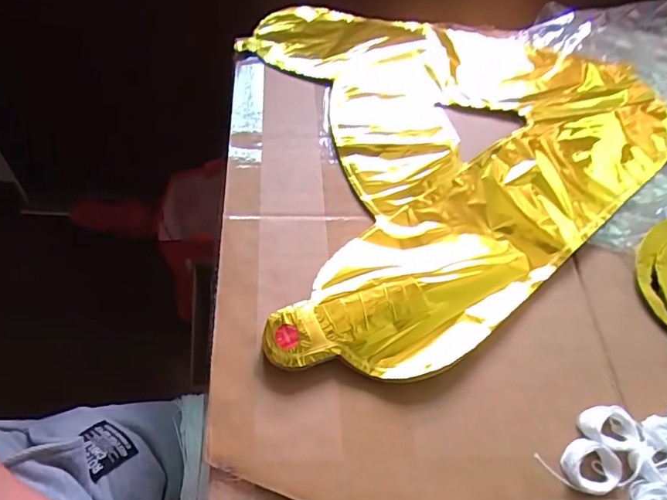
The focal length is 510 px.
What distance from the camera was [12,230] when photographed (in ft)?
4.17

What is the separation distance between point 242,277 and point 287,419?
107 mm

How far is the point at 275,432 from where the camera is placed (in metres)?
0.29

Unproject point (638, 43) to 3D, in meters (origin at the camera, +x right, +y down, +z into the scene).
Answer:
(0.316, -0.214, 0.590)

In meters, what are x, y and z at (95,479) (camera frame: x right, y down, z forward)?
(-0.196, 0.189, 0.391)

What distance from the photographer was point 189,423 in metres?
0.49

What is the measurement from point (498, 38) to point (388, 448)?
447mm

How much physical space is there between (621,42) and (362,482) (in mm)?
541

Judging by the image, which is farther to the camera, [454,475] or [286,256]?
[286,256]

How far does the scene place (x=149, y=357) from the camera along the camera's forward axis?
4.287 ft

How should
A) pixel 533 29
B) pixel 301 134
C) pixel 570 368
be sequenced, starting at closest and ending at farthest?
pixel 570 368, pixel 301 134, pixel 533 29

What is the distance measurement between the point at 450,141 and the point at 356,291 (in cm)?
18.2

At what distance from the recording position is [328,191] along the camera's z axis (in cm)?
40.4

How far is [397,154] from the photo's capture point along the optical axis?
42.7 cm

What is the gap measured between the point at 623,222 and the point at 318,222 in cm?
22.7

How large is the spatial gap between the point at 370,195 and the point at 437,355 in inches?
5.84

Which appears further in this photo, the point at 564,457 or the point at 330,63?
the point at 330,63

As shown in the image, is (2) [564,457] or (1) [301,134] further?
(1) [301,134]

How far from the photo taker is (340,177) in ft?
1.36

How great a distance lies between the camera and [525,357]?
33.7cm

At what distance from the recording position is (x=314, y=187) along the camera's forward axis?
40.7 centimetres

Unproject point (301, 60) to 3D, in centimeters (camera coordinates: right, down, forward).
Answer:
(-3.4, -18.5, 51.1)

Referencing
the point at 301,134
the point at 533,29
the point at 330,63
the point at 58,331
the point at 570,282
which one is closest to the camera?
the point at 570,282
